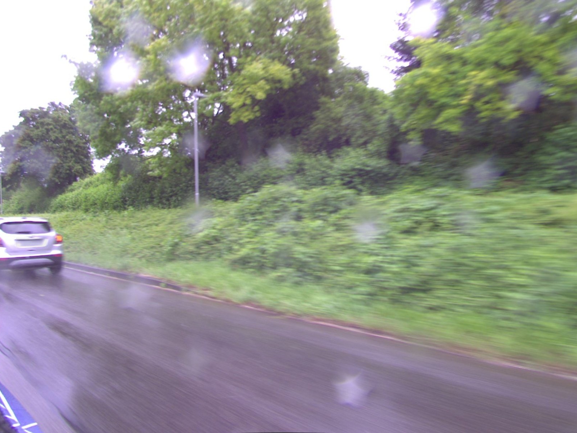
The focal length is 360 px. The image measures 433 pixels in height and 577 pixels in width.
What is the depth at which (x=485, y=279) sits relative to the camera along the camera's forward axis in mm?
5122

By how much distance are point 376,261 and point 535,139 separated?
33.6 ft

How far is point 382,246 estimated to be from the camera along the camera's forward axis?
6240mm

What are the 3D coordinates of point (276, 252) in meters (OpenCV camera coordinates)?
(-0.25, 0.69, 7.19)

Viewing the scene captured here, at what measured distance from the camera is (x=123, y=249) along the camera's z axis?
12.0m

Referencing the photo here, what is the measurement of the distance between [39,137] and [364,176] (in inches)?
1531

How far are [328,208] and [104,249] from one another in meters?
8.31

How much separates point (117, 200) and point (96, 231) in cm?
1157

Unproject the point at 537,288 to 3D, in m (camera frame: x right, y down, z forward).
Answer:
(3.07, 0.86, 4.48)

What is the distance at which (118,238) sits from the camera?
43.5 ft

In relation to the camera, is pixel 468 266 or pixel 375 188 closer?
pixel 468 266

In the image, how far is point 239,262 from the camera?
333 inches

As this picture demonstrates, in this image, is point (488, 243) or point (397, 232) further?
point (397, 232)

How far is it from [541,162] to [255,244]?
9701 mm

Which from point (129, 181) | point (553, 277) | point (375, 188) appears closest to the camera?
point (553, 277)

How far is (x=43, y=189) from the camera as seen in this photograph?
142ft

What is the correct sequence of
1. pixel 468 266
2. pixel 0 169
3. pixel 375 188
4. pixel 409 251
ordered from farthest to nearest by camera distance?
pixel 0 169
pixel 375 188
pixel 409 251
pixel 468 266

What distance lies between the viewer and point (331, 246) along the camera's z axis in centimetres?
695

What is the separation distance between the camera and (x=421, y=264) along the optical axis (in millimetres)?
5736

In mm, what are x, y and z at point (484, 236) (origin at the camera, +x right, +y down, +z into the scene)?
(3051, 300, 5637)

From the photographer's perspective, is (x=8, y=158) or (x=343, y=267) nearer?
(x=343, y=267)

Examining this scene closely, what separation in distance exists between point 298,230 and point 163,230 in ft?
19.5

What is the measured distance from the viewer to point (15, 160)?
125 feet
